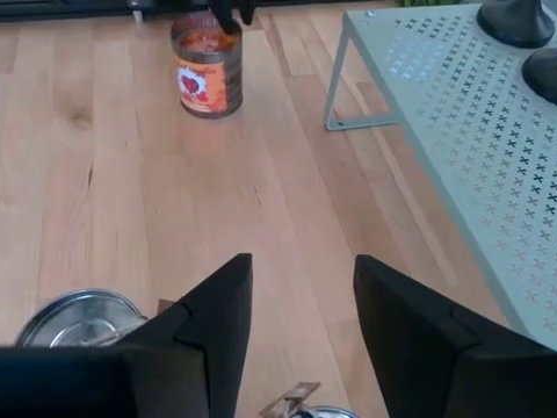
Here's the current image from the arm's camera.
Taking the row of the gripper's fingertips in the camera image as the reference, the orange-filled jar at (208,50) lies above it.
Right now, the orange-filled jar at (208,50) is 33.6 cm from the gripper tips.
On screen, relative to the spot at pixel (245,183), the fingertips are lower.
